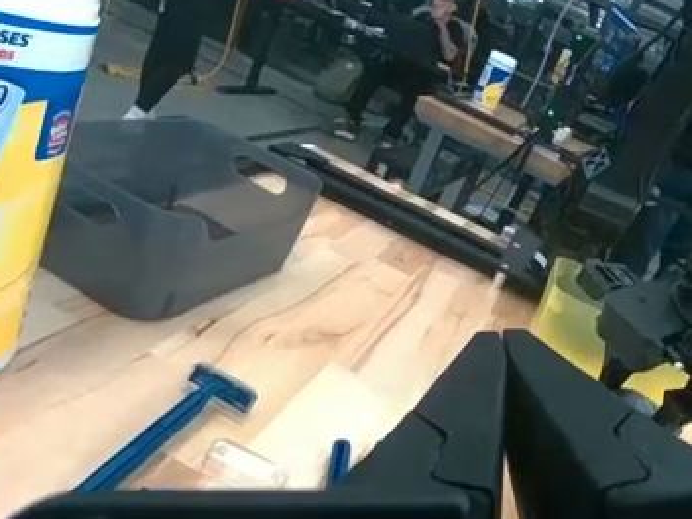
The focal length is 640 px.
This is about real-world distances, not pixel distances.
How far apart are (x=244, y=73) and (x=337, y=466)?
4.014 meters

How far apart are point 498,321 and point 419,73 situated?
10.175 ft

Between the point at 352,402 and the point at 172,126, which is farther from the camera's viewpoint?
the point at 172,126

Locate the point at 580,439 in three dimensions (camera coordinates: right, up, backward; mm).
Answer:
(25, -19, -65)

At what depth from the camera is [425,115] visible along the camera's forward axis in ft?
6.025

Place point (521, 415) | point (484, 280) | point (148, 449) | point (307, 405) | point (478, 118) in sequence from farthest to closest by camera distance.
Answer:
point (478, 118) → point (484, 280) → point (307, 405) → point (148, 449) → point (521, 415)

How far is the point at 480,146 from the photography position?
1.759 m

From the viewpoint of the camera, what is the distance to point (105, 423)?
33.6 cm

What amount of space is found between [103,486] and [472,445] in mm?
270

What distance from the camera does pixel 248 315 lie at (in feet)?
1.548

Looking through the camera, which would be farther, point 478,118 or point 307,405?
point 478,118

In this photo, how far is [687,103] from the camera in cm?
56.3

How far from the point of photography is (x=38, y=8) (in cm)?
25.3

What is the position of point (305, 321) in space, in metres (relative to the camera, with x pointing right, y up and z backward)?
(-0.028, -0.046, -0.489)

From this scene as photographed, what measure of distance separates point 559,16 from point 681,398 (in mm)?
3528

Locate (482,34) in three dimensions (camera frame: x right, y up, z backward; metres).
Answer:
(0.809, 1.334, -3.652)

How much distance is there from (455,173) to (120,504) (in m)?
2.097

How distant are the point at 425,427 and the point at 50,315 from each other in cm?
37.5

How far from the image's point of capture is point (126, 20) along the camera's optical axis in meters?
4.324

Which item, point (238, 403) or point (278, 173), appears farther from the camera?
point (278, 173)

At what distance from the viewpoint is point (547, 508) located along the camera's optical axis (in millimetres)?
75

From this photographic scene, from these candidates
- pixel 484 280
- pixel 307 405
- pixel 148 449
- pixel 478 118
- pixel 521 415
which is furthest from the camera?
pixel 478 118

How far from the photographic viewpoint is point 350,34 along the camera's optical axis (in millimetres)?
3709
